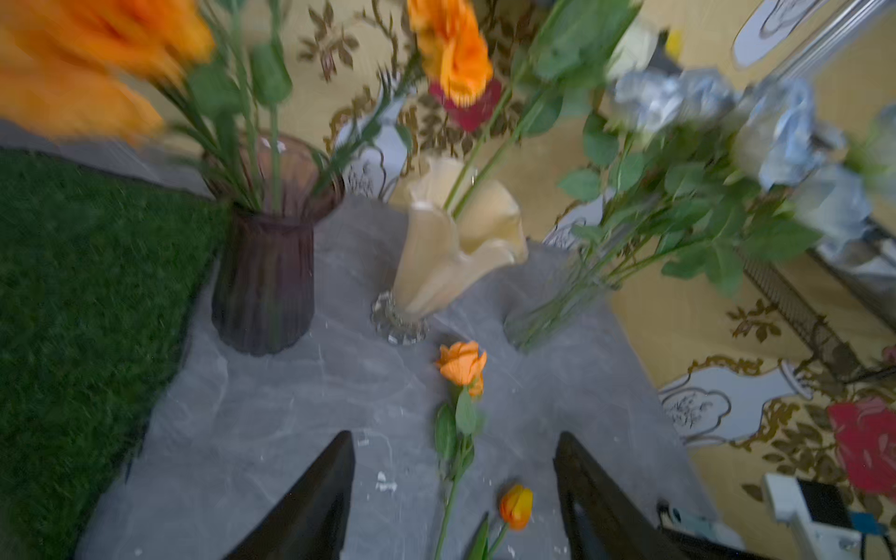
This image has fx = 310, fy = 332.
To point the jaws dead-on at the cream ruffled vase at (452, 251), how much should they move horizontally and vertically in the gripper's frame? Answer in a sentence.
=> Go 0.1 inches right and 1.0 inches down.
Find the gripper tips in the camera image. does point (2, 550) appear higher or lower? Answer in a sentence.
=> Point (2, 550) is lower in the camera image.
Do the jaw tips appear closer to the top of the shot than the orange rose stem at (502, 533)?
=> Yes.
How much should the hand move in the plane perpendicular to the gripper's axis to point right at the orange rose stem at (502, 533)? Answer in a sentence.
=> Adjust 2.4 inches right and 12.9 inches down.
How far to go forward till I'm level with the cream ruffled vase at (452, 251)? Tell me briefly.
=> Around 7.8 inches to go.
